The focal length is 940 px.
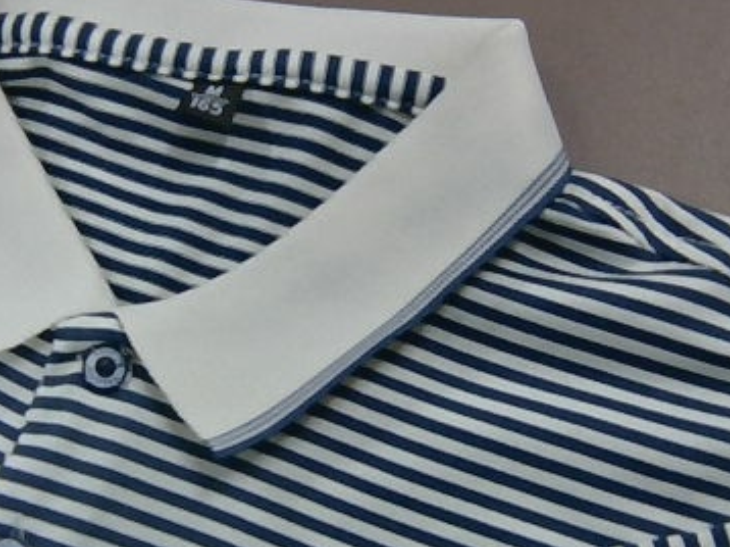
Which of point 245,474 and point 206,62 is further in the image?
point 206,62

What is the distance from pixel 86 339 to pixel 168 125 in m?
0.06

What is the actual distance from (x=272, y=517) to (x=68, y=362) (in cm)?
6.4

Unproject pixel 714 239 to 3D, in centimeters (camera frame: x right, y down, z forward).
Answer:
(8.2, -0.8, 22.7)

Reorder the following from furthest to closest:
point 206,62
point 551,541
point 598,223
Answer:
point 206,62, point 598,223, point 551,541

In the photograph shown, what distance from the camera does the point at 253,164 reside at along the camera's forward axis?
248mm

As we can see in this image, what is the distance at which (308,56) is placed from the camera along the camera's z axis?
0.25 meters

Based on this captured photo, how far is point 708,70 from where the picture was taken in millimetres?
249

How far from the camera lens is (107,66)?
0.834ft

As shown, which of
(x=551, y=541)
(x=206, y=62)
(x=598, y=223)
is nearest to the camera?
(x=551, y=541)

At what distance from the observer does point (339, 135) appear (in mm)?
246

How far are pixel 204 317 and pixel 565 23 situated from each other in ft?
0.40

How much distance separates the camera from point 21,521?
0.21m

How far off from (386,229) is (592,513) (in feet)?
0.27

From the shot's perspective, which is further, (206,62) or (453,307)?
(206,62)

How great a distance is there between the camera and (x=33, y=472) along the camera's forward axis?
0.714 ft

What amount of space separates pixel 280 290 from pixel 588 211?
0.252ft

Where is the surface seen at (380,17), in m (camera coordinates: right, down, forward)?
(0.004, -0.067, 0.256)

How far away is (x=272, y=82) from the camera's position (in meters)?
0.25

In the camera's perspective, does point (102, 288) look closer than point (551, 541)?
No

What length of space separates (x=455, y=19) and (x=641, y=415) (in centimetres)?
11.1

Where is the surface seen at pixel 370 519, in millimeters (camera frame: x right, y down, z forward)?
(1, 56, 213)

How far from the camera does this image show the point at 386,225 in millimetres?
233
